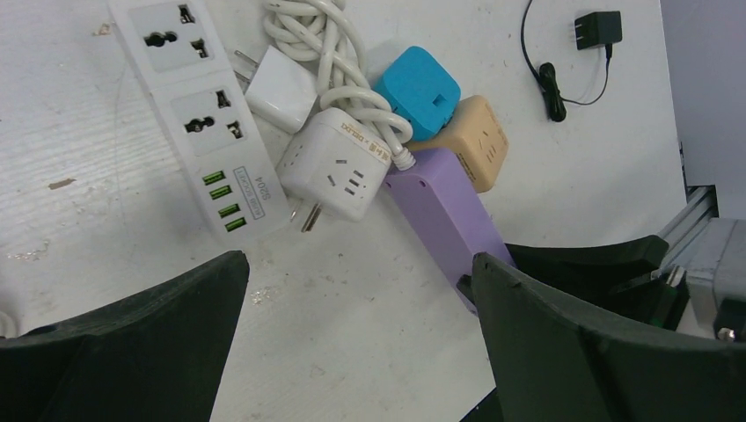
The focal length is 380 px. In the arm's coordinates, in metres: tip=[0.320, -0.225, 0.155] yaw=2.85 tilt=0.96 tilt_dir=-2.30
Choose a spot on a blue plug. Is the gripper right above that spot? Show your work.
Blue plug: at (418, 87)
Spot straight below the gripper: (269, 232)
Offset right in the picture ≈ 0.098 m
Offset up in the picture ≈ 0.104 m
Picture right, in the arm's axes = (cos(yaw), sin(yaw)) = (cos(2.85), sin(2.85)) = (-0.958, 0.287)
Picture up, in the arm's axes = (-sin(yaw), cos(yaw)) = (-0.287, -0.958)
Move = offset right × picture right + offset up × picture up = 0.098 × (-0.958, 0.287) + 0.104 × (-0.287, -0.958) = (-0.124, -0.072) m
New position = tip + move = (0.320, -0.225) + (-0.124, -0.072) = (0.196, -0.297) m
Distance to move = √((-0.124)² + (-0.072)²) = 0.143 m
Lined up (within 0.02 m)? 0.143 ≥ 0.02, so no
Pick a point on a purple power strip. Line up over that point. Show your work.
Purple power strip: at (431, 189)
Spot straight below the gripper: (269, 232)
Offset right in the picture ≈ 0.090 m
Offset up in the picture ≈ 0.029 m
Picture right, in the arm's axes = (cos(yaw), sin(yaw)) = (cos(2.85), sin(2.85)) = (-0.958, 0.287)
Picture up, in the arm's axes = (-sin(yaw), cos(yaw)) = (-0.287, -0.958)
Move = offset right × picture right + offset up × picture up = 0.090 × (-0.958, 0.287) + 0.029 × (-0.287, -0.958) = (-0.095, -0.002) m
New position = tip + move = (0.320, -0.225) + (-0.095, -0.002) = (0.225, -0.227) m
Distance to move = √((-0.095)² + (-0.002)²) = 0.095 m
Lined up before the move (within 0.02 m)? 0.095 ≥ 0.02, so no
